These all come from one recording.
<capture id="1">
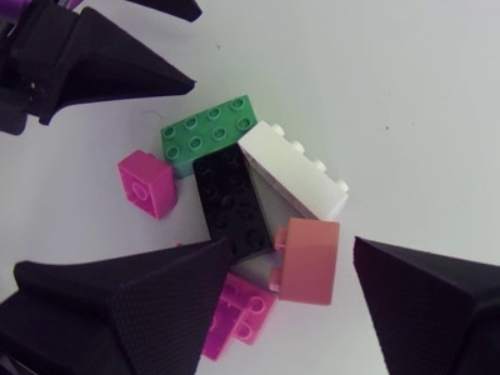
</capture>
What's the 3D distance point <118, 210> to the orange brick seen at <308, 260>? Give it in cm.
14.9
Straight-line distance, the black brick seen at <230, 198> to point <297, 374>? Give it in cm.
11.1
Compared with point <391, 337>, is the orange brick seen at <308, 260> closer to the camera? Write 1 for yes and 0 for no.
0
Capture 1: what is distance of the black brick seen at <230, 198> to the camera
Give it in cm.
15.8
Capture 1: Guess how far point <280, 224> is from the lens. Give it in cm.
16.7
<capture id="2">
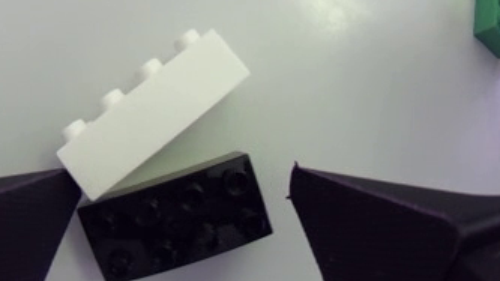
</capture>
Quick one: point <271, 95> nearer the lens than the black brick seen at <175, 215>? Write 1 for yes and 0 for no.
0
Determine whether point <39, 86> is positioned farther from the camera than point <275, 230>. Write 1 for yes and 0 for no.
0
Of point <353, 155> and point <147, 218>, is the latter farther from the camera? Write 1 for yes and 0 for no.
0
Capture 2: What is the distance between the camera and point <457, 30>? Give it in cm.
16.8
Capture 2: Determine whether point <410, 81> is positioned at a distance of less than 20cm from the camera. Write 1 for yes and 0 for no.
1
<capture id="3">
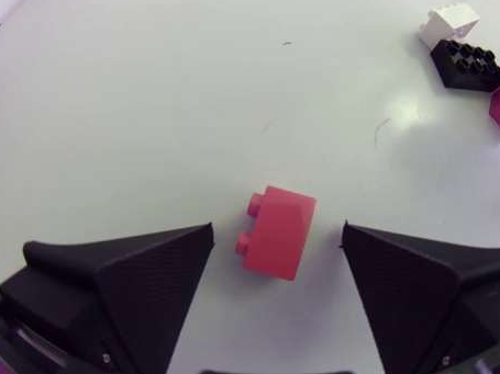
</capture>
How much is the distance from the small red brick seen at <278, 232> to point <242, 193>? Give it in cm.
4.0
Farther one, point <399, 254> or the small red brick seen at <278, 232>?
small red brick seen at <278, 232>
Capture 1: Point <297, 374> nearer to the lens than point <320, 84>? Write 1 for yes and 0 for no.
1
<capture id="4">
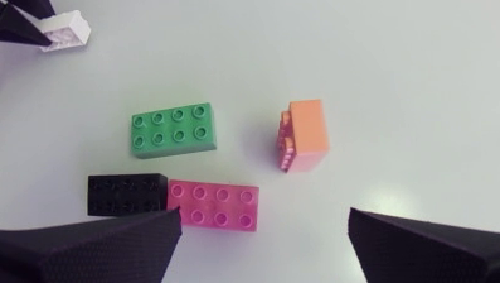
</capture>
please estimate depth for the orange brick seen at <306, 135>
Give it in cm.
15.5
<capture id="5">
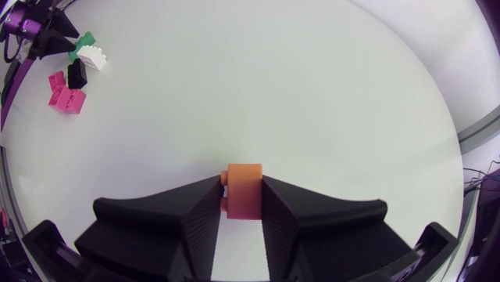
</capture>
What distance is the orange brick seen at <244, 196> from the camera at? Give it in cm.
10.9
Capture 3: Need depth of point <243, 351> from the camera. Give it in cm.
10.9
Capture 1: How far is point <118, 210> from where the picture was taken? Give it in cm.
19.5
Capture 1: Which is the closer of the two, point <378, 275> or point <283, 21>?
point <378, 275>
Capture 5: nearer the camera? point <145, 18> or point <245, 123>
point <245, 123>
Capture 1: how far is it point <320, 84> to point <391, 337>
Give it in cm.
17.0
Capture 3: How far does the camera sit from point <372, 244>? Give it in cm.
8.5
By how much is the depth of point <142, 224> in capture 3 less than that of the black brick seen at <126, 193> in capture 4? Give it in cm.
6.9
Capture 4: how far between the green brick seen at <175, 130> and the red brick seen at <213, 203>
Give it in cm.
6.0
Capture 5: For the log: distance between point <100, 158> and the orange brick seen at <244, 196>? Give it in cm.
17.0
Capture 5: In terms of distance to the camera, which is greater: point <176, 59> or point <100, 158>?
point <176, 59>
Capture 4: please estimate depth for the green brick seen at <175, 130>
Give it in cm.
20.4
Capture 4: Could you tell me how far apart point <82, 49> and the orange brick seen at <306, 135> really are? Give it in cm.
24.8
